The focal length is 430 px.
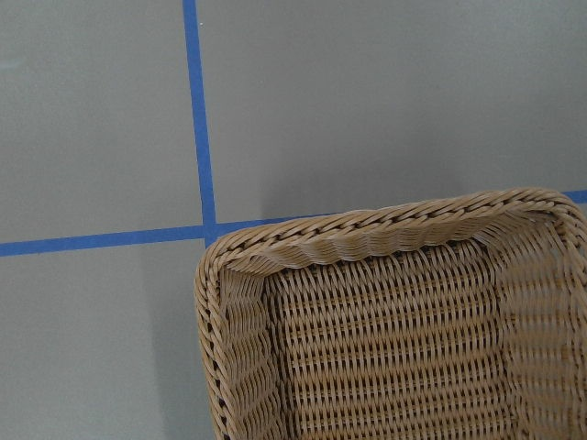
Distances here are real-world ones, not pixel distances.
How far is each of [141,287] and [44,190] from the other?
0.107 metres

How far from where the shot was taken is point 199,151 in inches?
12.97

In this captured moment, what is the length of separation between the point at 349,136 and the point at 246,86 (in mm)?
89

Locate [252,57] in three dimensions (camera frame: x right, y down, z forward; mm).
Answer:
(-32, -128, 330)

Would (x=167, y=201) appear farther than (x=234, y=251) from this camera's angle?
Yes

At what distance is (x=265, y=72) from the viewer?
1.082ft

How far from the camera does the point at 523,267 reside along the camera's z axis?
29.2 cm

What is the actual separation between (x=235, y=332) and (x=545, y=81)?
300mm

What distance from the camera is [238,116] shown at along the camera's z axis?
1.082 ft

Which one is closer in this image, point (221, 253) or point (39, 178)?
point (221, 253)

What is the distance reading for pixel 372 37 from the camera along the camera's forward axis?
1.082 feet

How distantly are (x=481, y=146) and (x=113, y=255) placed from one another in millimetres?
296

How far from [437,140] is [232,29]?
7.12 inches

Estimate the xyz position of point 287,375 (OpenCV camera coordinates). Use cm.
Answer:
(-0.4, 11.4, 31.5)

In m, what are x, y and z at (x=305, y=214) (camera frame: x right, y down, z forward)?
(0.010, -0.005, 0.329)

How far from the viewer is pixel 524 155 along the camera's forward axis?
0.329m

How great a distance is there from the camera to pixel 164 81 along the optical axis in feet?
1.083

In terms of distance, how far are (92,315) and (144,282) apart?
0.155 feet

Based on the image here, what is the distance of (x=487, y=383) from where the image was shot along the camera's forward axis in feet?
1.015

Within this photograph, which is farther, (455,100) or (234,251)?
(455,100)

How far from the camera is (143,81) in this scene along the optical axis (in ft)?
1.083
